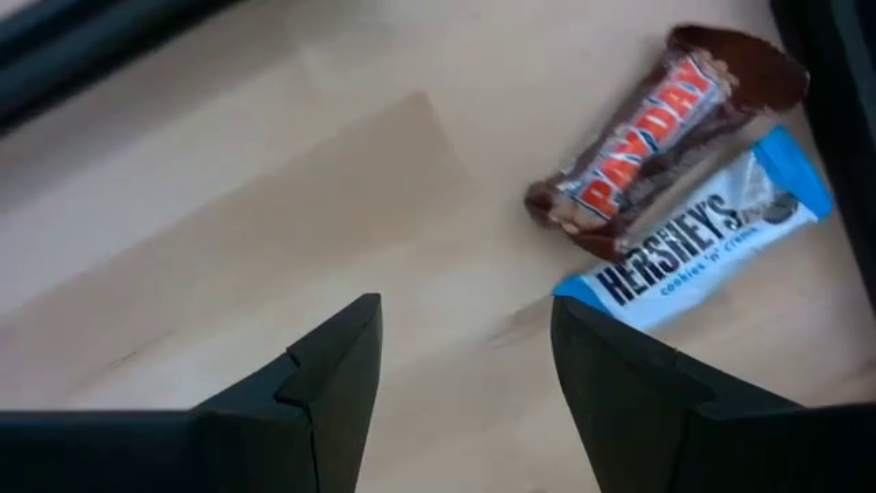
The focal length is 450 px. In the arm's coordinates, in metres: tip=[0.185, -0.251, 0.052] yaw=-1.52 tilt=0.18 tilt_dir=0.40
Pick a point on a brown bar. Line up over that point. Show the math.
Brown bar: pixel (668, 133)
Where the gripper would land: (474, 262)
Error right in the image ≈ 0.059 m
Error up in the image ≈ 0.046 m
Image right, in the arm's axes = (cos(yaw), sin(yaw)) = (cos(-1.52), sin(-1.52)) = (0.051, -0.999)
Image up, in the arm's axes = (-sin(yaw), cos(yaw)) = (0.999, 0.051)
Move = error right × image right + error up × image up = 0.059 × (0.051, -0.999) + 0.046 × (0.999, 0.051) = (0.049, -0.057) m
Goal = tip + move = (0.185, -0.251) + (0.049, -0.057) = (0.234, -0.308) m
Length of the move = √(0.049² + (-0.057)²) = 0.075 m
Lined up to begin with (within 0.02 m)? 0.075 ≥ 0.02, so no
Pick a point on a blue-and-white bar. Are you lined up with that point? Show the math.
Blue-and-white bar: pixel (698, 234)
Where the gripper would land: (474, 262)
Error right in the image ≈ 0.076 m
Error up in the image ≈ 0.013 m
Image right, in the arm's axes = (cos(yaw), sin(yaw)) = (cos(-1.52), sin(-1.52)) = (0.051, -0.999)
Image up, in the arm's axes = (-sin(yaw), cos(yaw)) = (0.999, 0.051)
Move = error right × image right + error up × image up = 0.076 × (0.051, -0.999) + 0.013 × (0.999, 0.051) = (0.017, -0.075) m
Goal = tip + move = (0.185, -0.251) + (0.017, -0.075) = (0.202, -0.326) m
Length of the move = √(0.017² + (-0.075)²) = 0.077 m
Lined up (within 0.02 m)? 0.077 ≥ 0.02, so no
